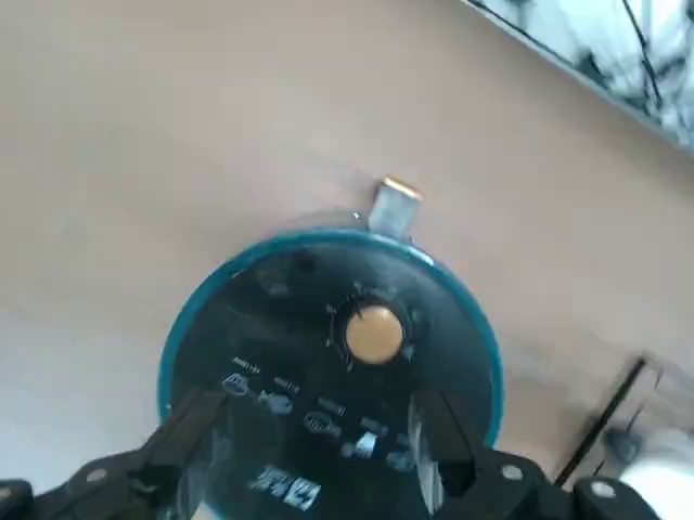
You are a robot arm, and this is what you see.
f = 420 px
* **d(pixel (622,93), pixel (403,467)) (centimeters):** 49.9
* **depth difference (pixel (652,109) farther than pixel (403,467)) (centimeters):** 23.8
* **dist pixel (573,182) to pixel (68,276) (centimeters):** 61.4
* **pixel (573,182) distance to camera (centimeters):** 50.1
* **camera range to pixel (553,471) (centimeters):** 54.6
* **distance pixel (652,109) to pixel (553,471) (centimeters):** 46.9
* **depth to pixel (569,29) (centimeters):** 48.4
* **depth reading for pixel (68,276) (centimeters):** 49.7
